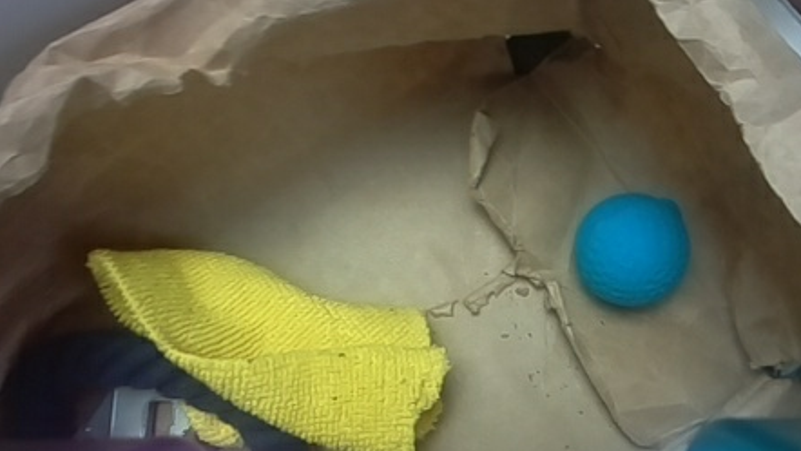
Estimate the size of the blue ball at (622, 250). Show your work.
True size ≈ 3.9 cm
Edge pixels: (575, 250), (689, 250)
Size in the image = 689 - 575 = 114 px
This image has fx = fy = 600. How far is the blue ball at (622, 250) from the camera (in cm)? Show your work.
Distance = focal length * true size / size in the image = 600 * 3.9 / 114 = 20.5 cm
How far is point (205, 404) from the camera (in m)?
0.203
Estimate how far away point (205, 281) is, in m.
0.203
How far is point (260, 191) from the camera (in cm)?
23.8
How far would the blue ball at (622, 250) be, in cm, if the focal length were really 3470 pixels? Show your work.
Distance = focal length * true size / size in the image = 3470 * 3.9 / 114 = 118.7 cm
